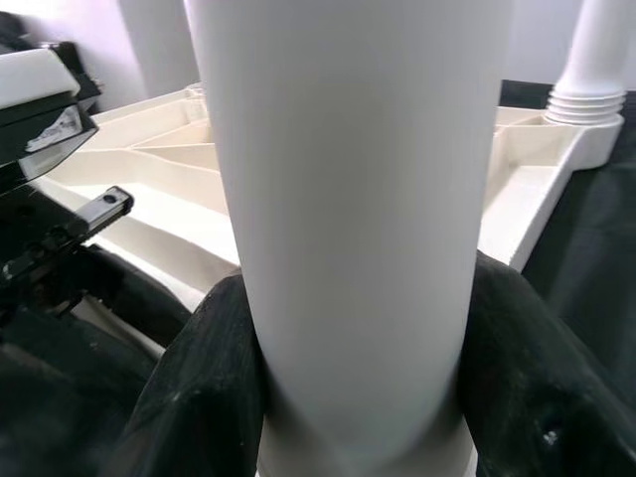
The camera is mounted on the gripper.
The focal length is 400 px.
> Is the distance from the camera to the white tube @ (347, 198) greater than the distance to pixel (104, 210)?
Nope
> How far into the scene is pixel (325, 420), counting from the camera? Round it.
Approx. 6 cm
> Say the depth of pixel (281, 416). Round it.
Approx. 7 cm
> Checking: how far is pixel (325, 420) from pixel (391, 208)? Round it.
Approx. 4 cm
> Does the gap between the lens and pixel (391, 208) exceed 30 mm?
Yep
